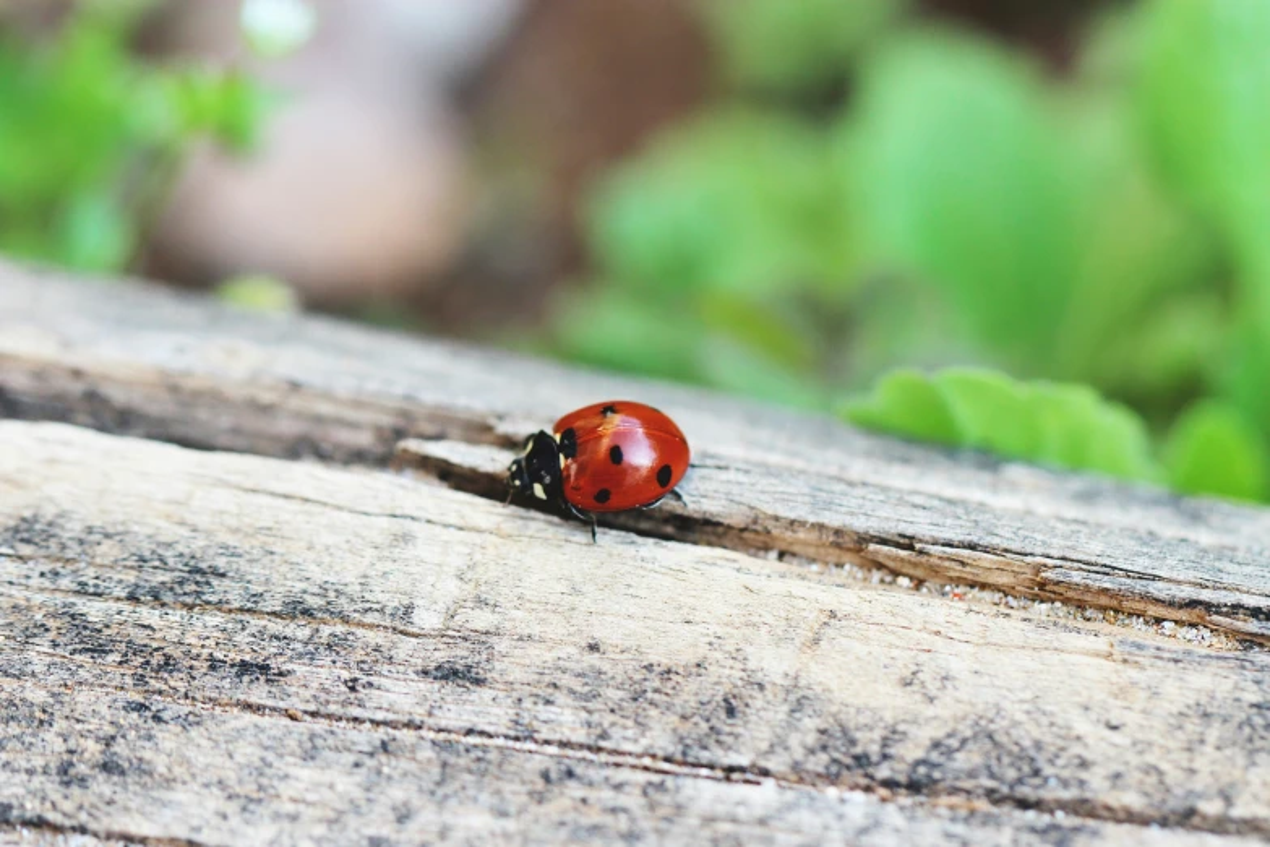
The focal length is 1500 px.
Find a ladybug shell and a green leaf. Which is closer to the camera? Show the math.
Ladybug shell: at (620, 456), depth ≈ 6.5 cm
Green leaf: at (969, 189), depth ≈ 10.9 cm
Compare the depths: 6.5 < 10.9
Closer: ladybug shell
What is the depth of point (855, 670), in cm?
5.8
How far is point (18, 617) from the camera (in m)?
0.06
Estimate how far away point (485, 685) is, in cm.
5.8
